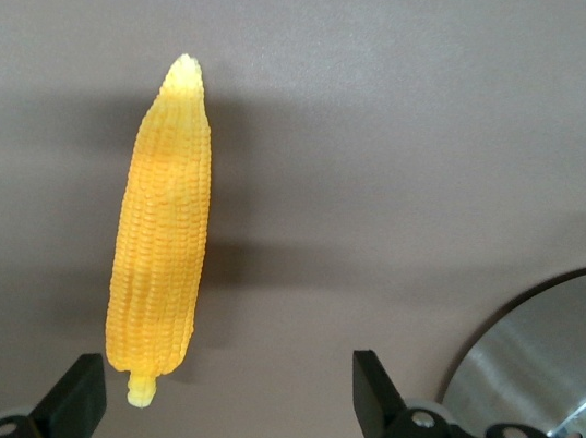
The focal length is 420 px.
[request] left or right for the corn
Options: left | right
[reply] left
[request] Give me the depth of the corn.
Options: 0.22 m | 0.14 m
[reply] 0.22 m
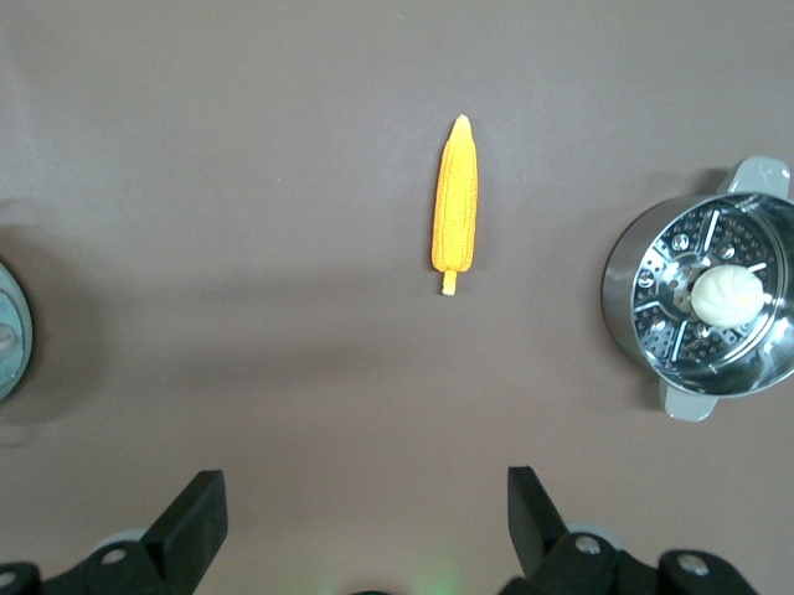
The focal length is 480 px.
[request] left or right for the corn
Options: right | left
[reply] right
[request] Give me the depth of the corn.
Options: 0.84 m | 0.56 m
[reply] 0.56 m
